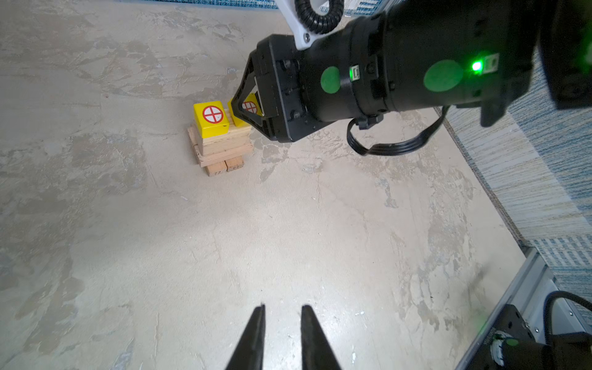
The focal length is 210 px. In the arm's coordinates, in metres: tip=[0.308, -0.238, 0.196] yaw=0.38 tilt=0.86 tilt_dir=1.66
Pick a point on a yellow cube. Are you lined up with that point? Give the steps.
Yellow cube: pixel (212, 122)
Where the gripper would land if it went straight down: (233, 273)
Error right in the picture ~ -0.043 m
Error up in the picture ~ 0.141 m
Picture right, in the arm's axes = (cos(yaw), sin(yaw)) = (cos(0.38), sin(0.38)) = (0.929, 0.371)
Picture up, in the arm's axes = (-sin(yaw), cos(yaw)) = (-0.371, 0.929)
Move = error right * picture right + error up * picture up = -0.043 * (0.929, 0.371) + 0.141 * (-0.371, 0.929) = (-0.092, 0.115) m
Target = tip + move = (0.308, -0.238) + (-0.092, 0.115) = (0.216, -0.123) m
Distance to move = sqrt((-0.092)**2 + 0.115**2) = 0.147 m
Lined up (within 0.02 m)? 0.147 >= 0.02, so no
